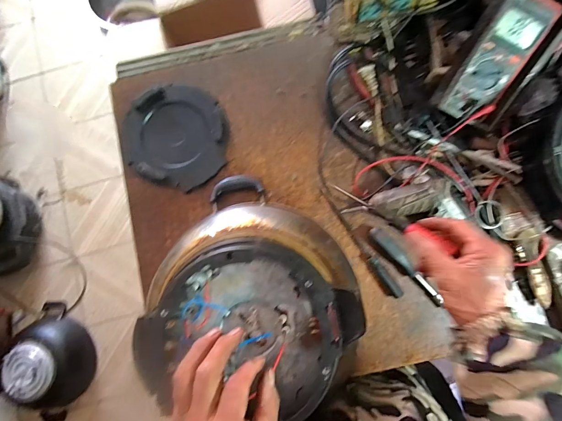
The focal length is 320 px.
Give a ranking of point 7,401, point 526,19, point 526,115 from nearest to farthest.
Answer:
point 526,19 < point 526,115 < point 7,401

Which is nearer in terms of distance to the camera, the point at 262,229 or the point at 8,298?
the point at 262,229

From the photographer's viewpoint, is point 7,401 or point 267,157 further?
point 7,401

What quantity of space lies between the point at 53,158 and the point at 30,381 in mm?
859

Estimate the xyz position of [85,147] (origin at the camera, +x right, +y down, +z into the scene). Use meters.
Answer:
(-0.813, -0.262, 1.341)

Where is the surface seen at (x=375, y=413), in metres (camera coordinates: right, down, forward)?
(0.126, 0.273, 0.431)

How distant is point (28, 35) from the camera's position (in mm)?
1485

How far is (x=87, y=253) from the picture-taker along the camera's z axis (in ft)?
4.260

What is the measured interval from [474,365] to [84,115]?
1.529 metres

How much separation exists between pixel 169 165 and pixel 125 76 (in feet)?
0.686

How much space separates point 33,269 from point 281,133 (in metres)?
1.261

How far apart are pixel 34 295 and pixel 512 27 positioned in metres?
1.625

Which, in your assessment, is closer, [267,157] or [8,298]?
[267,157]

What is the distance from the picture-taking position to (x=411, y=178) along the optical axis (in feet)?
1.770

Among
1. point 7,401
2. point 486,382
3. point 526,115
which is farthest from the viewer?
point 7,401

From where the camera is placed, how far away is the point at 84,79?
1.344 metres

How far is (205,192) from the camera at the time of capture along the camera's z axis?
562mm

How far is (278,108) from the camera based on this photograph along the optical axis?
575 millimetres

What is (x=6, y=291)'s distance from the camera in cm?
126.5

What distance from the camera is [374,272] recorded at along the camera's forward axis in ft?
1.756

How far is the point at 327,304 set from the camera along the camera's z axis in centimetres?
34.6

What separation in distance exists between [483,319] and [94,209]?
4.682 feet

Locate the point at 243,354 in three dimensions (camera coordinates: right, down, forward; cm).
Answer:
(-4.5, 17.0, 38.0)
